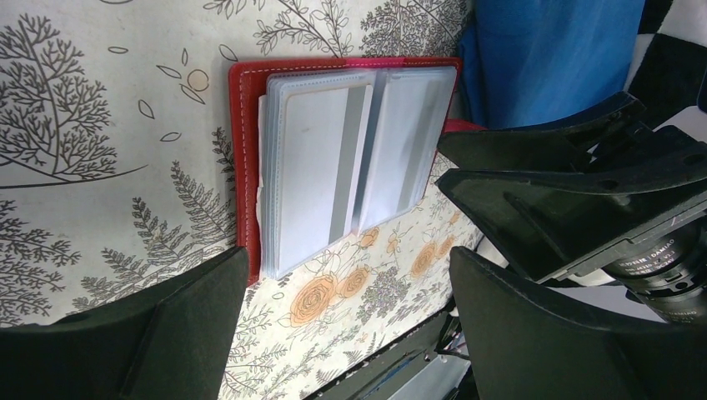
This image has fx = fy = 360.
lateral correction for the small red folding card holder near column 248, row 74:
left
gripper advance to level with the small red folding card holder:
3 cm
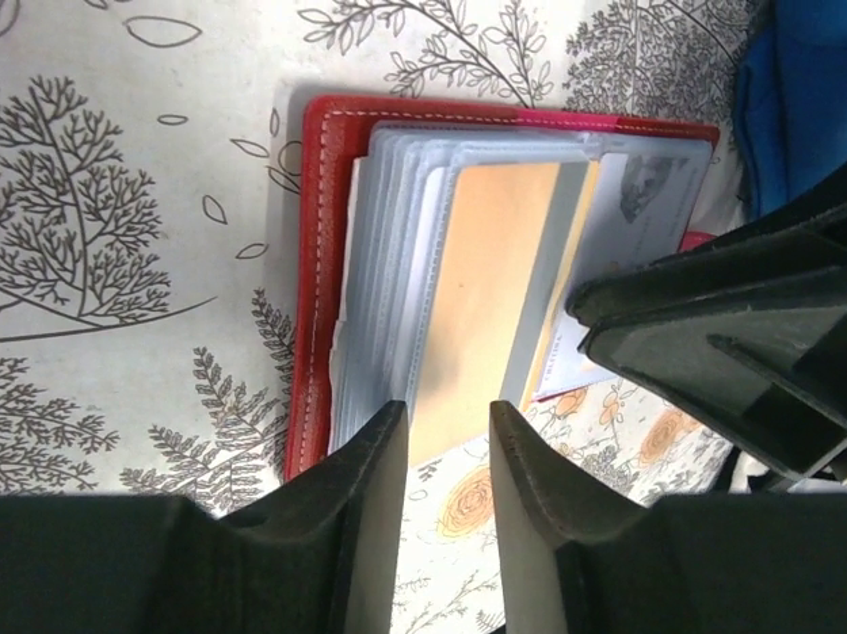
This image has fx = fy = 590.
lateral correction for the small red folding card holder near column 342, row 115:
left
gripper advance to level with the small red folding card holder:
3 cm
